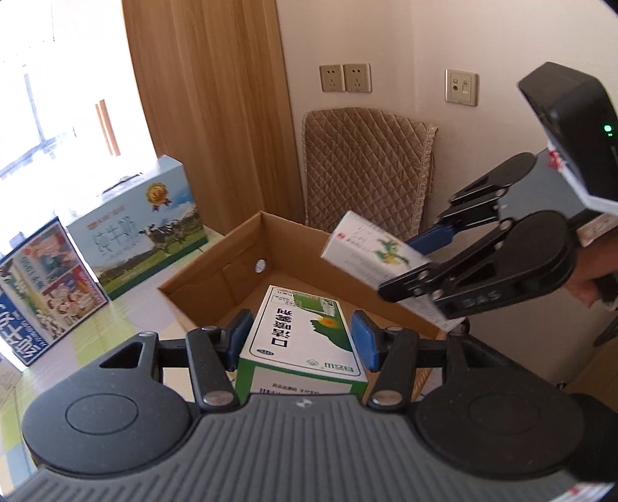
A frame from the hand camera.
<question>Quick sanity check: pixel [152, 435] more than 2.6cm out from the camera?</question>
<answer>Yes</answer>
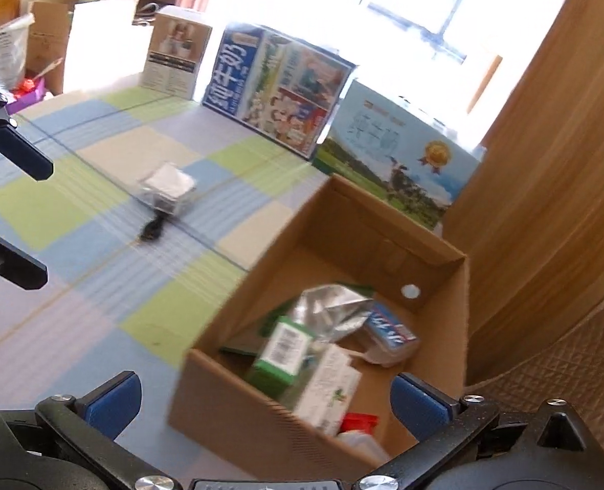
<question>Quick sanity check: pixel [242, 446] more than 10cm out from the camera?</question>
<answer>Yes</answer>
